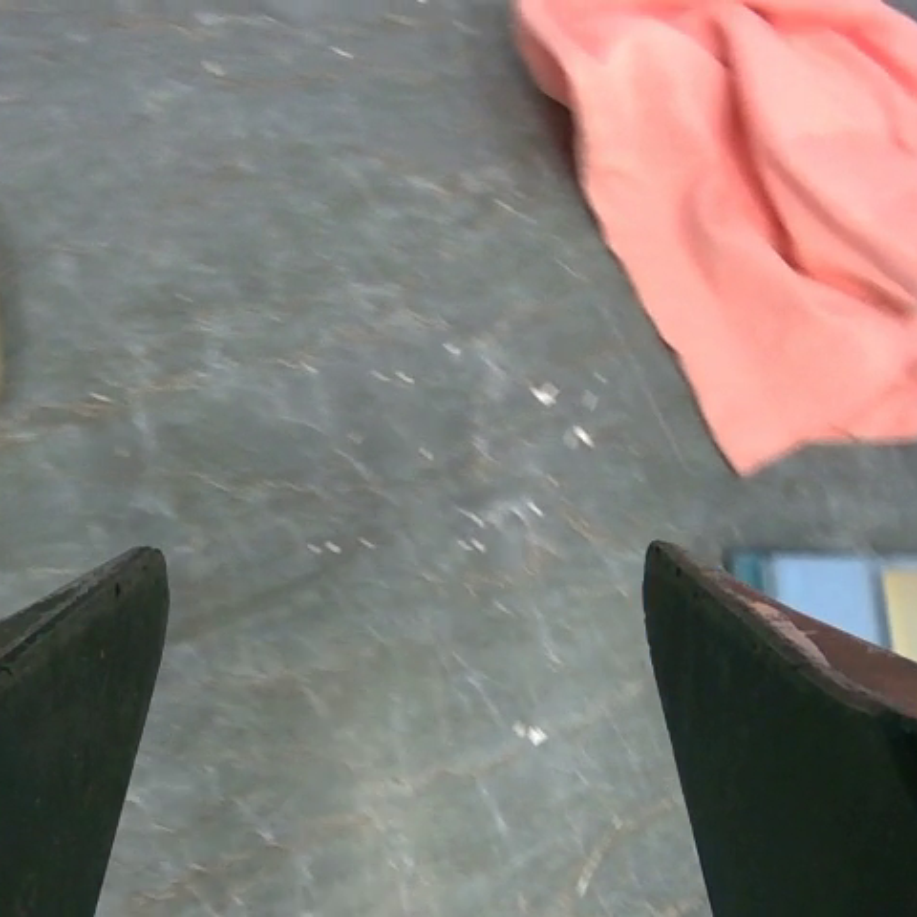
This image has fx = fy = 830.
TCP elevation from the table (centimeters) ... 16.7
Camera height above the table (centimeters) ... 30.8
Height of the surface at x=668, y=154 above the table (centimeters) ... 3.0
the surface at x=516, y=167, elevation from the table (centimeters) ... 0.0
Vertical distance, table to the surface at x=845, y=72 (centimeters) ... 5.5
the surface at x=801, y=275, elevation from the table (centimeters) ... 2.8
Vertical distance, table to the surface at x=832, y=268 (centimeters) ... 4.0
